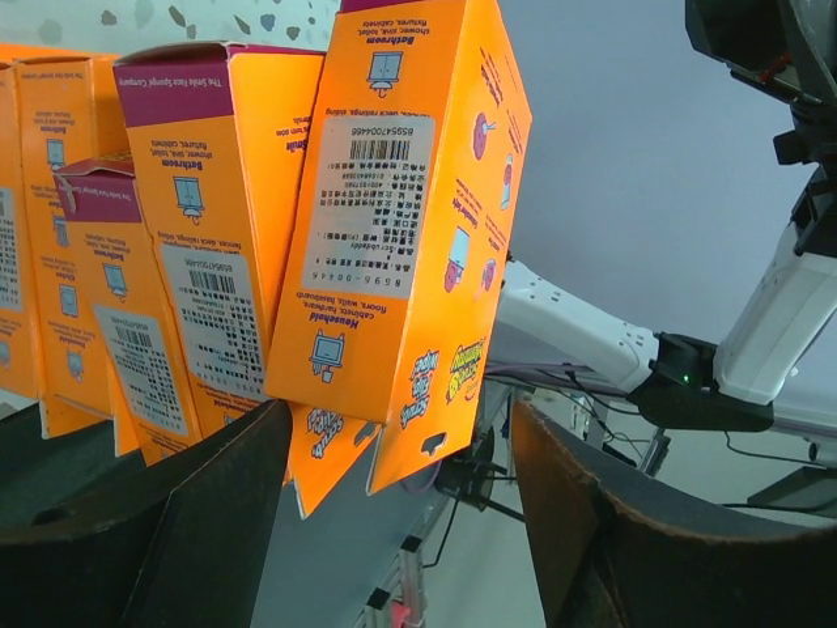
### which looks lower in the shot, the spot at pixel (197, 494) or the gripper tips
The spot at pixel (197, 494) is lower in the shot.

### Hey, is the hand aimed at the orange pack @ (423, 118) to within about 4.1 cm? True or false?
False.

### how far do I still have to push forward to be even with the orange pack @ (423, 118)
Something like 51 mm.

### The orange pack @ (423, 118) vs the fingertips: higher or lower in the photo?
The orange pack @ (423, 118) is higher in the photo.

